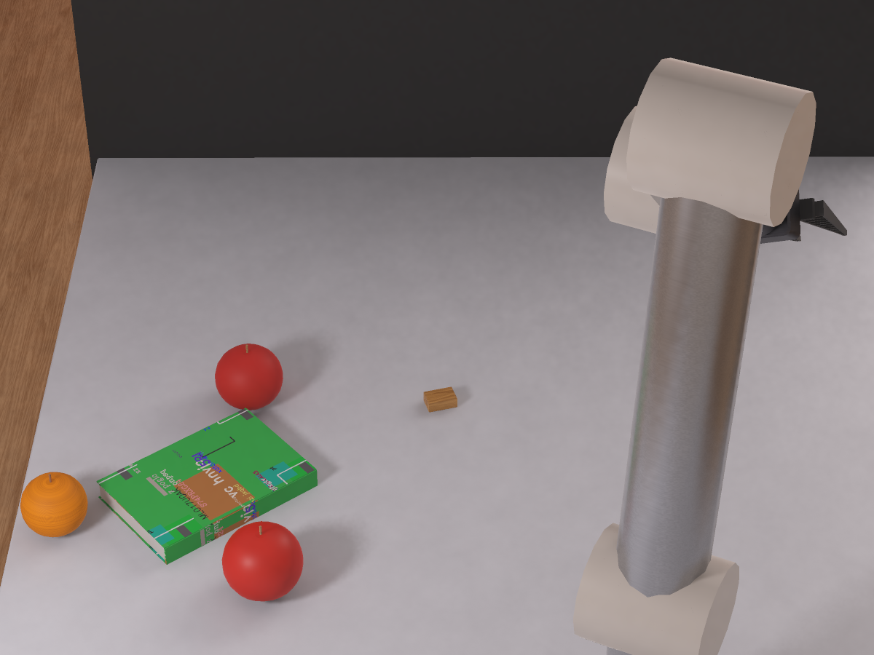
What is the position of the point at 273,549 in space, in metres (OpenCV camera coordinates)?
(-0.164, 0.223, 2.087)

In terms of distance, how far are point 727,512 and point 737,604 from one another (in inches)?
5.42

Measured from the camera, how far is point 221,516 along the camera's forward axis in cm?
219.6

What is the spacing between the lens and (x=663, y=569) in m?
1.812

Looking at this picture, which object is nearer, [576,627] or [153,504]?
[576,627]

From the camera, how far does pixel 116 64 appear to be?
2698mm

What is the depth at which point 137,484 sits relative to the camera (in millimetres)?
2235

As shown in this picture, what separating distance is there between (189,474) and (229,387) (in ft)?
0.419

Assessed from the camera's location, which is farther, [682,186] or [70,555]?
[70,555]

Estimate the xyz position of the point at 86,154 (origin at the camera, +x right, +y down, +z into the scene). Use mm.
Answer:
(-720, -355, 4268)

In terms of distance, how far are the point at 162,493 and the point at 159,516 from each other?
0.120ft

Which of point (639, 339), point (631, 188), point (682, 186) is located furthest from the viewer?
point (639, 339)

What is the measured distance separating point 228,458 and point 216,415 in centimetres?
10.6

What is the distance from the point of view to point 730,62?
8.862ft

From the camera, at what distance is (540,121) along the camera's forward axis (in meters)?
2.755

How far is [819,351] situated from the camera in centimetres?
245.8

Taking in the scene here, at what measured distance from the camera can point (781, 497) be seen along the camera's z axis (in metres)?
2.255
